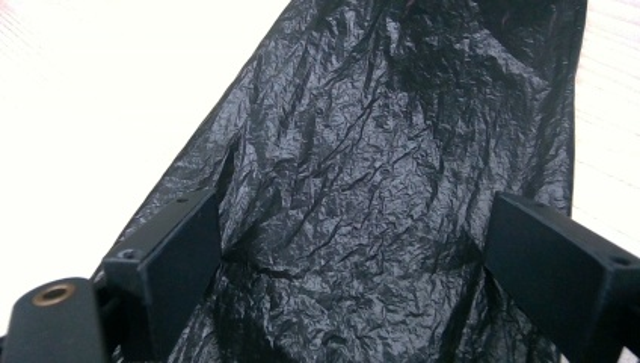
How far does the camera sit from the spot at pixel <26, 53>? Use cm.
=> 14.4cm.
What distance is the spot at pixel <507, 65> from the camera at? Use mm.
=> 139mm.
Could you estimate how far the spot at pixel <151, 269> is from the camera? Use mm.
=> 61mm.
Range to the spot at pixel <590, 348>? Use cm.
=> 6.2cm.
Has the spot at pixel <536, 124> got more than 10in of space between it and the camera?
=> No.
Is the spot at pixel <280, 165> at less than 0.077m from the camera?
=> No.
